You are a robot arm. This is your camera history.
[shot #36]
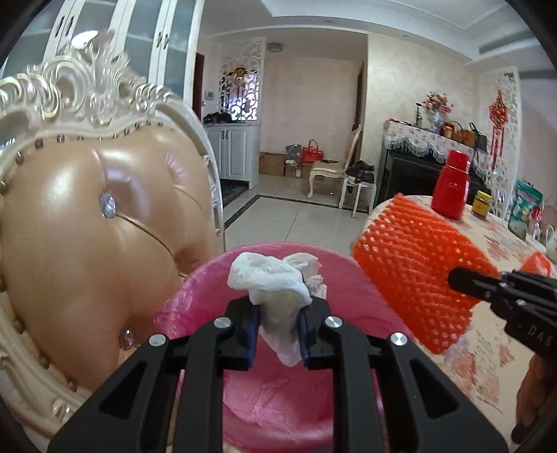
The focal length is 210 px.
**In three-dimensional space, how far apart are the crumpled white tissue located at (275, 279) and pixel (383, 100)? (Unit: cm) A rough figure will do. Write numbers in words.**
two hundred ninety-three centimetres

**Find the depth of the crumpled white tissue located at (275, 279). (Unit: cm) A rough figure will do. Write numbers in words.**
nine centimetres

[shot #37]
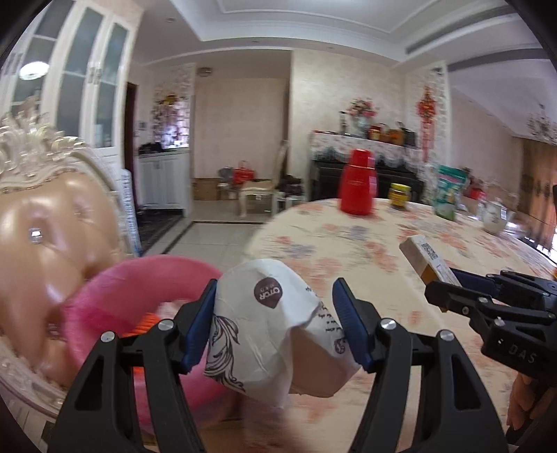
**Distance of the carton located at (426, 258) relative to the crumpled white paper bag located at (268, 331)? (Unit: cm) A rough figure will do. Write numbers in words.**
thirteen centimetres

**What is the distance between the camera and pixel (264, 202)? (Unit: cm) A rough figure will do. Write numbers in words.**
three hundred twenty-seven centimetres

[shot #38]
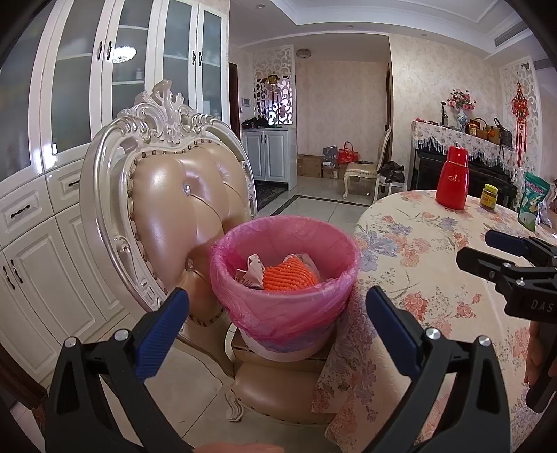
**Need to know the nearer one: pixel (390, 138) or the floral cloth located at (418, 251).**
the floral cloth located at (418, 251)

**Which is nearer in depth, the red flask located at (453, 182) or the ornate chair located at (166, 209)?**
the ornate chair

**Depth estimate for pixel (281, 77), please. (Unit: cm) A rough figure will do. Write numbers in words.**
two hundred eighty-four centimetres

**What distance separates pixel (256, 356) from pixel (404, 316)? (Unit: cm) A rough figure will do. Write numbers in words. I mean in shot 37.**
twenty-eight centimetres

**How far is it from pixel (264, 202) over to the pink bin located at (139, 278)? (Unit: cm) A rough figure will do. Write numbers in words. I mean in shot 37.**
three hundred one centimetres

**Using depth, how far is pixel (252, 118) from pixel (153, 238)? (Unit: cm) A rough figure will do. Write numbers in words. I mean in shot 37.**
two hundred eighty-one centimetres

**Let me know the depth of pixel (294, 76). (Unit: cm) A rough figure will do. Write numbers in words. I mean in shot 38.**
two hundred seventy-eight centimetres

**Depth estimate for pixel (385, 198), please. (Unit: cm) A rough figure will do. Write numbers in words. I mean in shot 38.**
sixty-nine centimetres

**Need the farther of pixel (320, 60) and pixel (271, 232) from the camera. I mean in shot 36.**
pixel (320, 60)

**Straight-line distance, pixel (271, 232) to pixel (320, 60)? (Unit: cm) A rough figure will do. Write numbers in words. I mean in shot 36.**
three hundred thirty-eight centimetres

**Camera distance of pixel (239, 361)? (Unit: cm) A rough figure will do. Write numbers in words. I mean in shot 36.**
seven centimetres

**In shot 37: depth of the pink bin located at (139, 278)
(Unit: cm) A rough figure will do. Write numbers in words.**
thirty centimetres

